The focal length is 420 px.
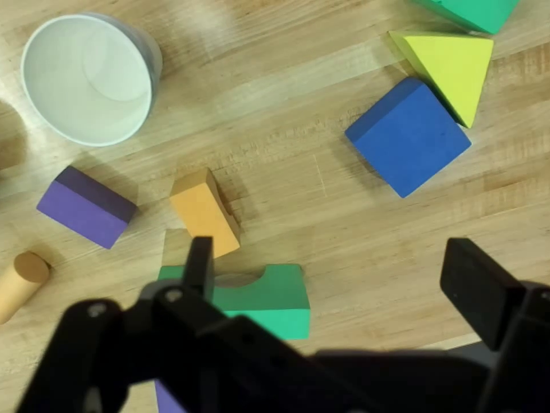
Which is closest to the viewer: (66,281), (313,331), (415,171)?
(415,171)

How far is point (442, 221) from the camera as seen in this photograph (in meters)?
0.447

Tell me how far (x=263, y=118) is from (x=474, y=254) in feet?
0.897

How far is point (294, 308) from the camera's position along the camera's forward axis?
1.289 feet

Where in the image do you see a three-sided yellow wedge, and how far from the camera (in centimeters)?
(452, 69), 34.1 centimeters

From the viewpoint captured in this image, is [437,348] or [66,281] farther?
[437,348]

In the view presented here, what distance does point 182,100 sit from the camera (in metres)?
0.376

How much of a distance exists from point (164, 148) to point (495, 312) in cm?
32.5

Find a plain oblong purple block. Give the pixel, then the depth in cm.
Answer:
[82, 213], 37.3 cm

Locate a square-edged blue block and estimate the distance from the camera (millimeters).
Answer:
[409,140], 367 millimeters

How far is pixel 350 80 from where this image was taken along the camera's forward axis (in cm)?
37.9

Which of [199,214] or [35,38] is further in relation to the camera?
[199,214]

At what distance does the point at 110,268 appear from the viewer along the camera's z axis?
446 mm

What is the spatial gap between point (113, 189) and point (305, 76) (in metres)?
0.213

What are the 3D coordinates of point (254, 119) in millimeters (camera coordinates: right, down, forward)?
(-19, -81, 388)

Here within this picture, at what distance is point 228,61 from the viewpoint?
0.364 m

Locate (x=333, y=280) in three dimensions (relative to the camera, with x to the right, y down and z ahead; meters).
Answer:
(0.064, 0.082, 0.471)

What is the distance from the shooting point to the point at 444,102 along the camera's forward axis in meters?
0.367

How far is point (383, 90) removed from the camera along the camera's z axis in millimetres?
385

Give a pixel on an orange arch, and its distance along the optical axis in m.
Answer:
(205, 213), 0.382 m

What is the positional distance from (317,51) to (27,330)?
0.442m
